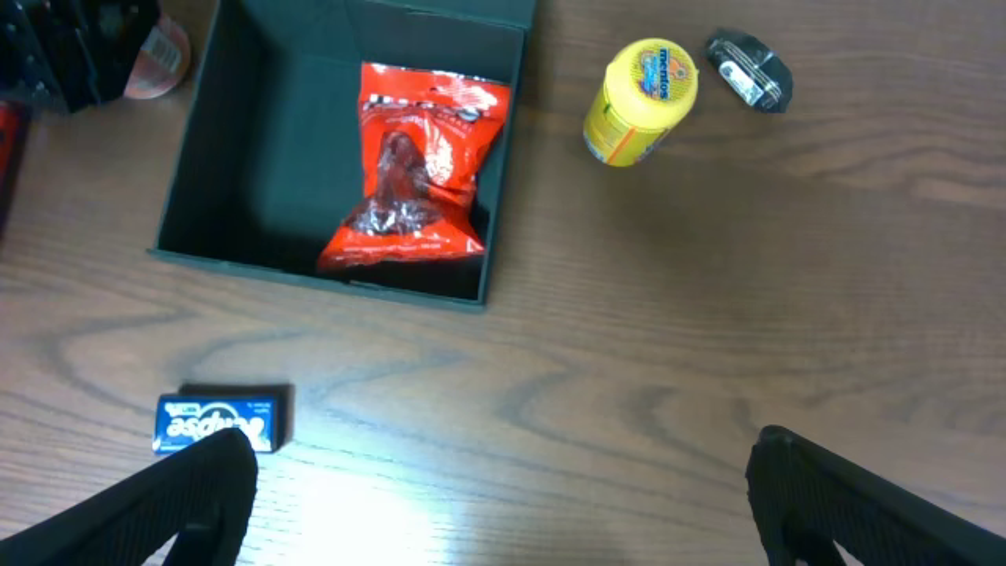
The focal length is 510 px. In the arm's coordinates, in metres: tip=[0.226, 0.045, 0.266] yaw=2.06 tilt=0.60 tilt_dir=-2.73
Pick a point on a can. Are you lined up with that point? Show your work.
Can: at (645, 101)
Where the gripper would land if lowered vertically: (479, 394)
Gap right in the image: about 0.097 m
Gap up in the image: about 0.176 m
Image right, in the arm's axes = (cos(yaw), sin(yaw)) = (cos(2.06), sin(2.06)) = (-0.470, 0.883)
Image up, in the arm's axes = (-sin(yaw), cos(yaw)) = (-0.883, -0.470)
Move = gap right * image right + gap up * image up = 0.097 * (-0.470, 0.883) + 0.176 * (-0.883, -0.470) = (-0.201, 0.003) m
Target = tip + move = (0.226, 0.045) + (-0.201, 0.003) = (0.025, 0.048) m
Distance to move = sqrt((-0.201)^2 + 0.003^2) = 0.201 m
Lined up (within 0.02 m)? 0.201 >= 0.02, so no
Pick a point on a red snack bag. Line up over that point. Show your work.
Red snack bag: at (431, 110)
Where the gripper would land if lowered vertically: (479, 394)
Gap right in the image: about -0.036 m
Gap up in the image: about 0.192 m
Image right, in the arm's axes = (cos(yaw), sin(yaw)) = (cos(2.06), sin(2.06)) = (-0.470, 0.883)
Image up, in the arm's axes = (-sin(yaw), cos(yaw)) = (-0.883, -0.470)
Move = gap right * image right + gap up * image up = -0.036 * (-0.470, 0.883) + 0.192 * (-0.883, -0.470) = (-0.153, -0.122) m
Target = tip + move = (0.226, 0.045) + (-0.153, -0.122) = (0.073, -0.077) m
Distance to move = sqrt((-0.153)^2 + (-0.122)^2) = 0.196 m
Lined up before the move (within 0.02 m)? 0.196 >= 0.02, so no
